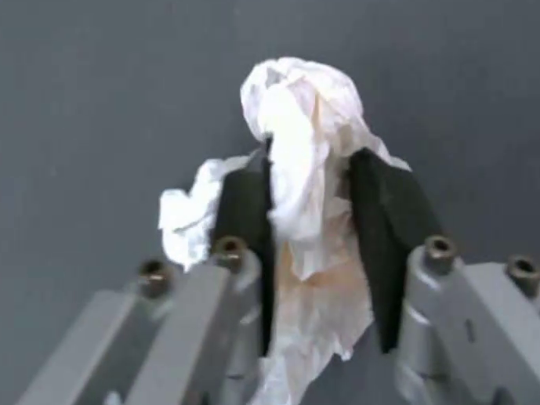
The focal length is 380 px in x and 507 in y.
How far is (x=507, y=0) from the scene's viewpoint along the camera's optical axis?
0.576 feet

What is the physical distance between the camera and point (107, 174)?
133mm

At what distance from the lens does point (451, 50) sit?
0.165 meters

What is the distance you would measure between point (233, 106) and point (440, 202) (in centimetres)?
8.6

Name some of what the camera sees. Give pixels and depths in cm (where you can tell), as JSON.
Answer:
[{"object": "tissue", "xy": [301, 149]}, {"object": "grey mat", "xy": [57, 47], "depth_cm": 14.0}]

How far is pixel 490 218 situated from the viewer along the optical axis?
0.150 m

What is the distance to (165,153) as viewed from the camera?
137 mm

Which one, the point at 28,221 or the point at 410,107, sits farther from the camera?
the point at 410,107

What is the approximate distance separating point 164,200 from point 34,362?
0.053 metres

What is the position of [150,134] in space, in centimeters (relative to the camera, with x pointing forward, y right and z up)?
(13.8, -4.3, 1.9)

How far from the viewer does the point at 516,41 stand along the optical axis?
0.561ft

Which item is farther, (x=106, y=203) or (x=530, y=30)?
(x=530, y=30)

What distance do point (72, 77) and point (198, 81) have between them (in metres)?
0.046

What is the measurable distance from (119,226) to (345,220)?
0.075m

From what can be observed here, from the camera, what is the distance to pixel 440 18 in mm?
167

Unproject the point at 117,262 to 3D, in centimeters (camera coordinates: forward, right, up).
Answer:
(12.8, -5.1, -1.5)

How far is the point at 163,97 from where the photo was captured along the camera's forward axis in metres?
0.141
